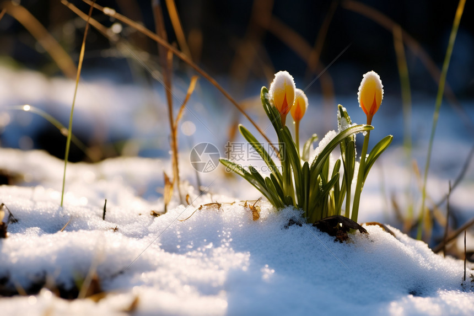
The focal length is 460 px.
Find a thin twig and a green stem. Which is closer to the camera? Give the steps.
Thin twig: at (446, 222), depth ≈ 28.1 cm
Green stem: at (360, 178), depth ≈ 24.8 cm
Depths: 24.8 < 28.1
Closer: green stem
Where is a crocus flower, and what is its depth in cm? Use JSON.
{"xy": [283, 93], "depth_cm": 23.8}
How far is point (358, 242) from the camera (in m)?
0.240
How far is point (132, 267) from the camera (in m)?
0.209
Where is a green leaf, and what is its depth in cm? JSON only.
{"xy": [292, 159], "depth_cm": 24.8}
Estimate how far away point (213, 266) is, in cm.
21.3
